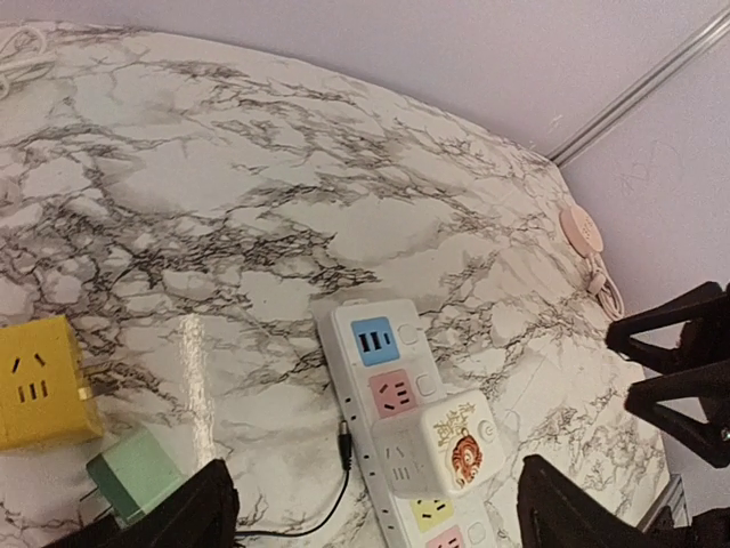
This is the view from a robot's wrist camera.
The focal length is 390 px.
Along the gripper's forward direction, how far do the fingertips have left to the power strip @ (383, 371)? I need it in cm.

15.6cm

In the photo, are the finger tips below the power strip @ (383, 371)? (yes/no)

yes

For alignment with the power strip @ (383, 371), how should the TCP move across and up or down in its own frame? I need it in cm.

0.7cm to the right, 8.3cm down

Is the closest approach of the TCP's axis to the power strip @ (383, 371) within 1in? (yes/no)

no

